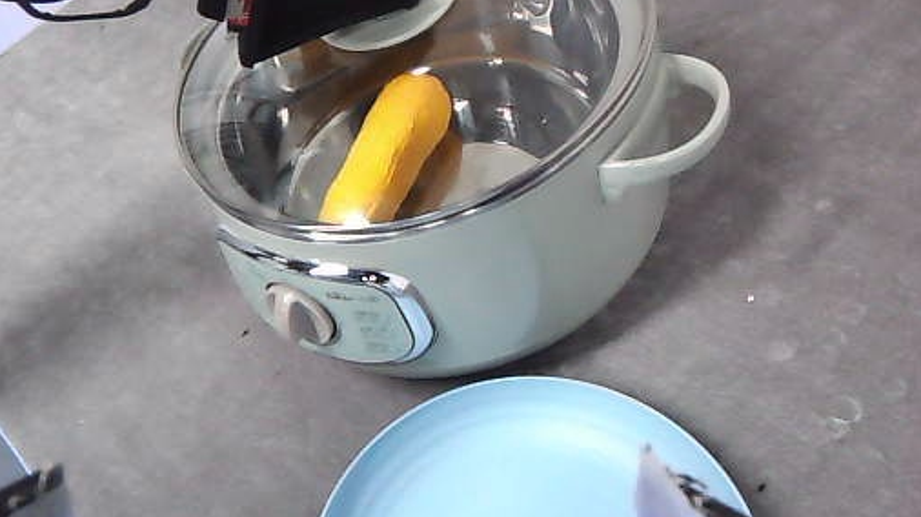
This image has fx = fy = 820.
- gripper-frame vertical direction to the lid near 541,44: up
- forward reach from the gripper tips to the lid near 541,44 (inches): 15
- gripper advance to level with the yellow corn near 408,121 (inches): 14
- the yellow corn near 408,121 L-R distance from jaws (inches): right: 1
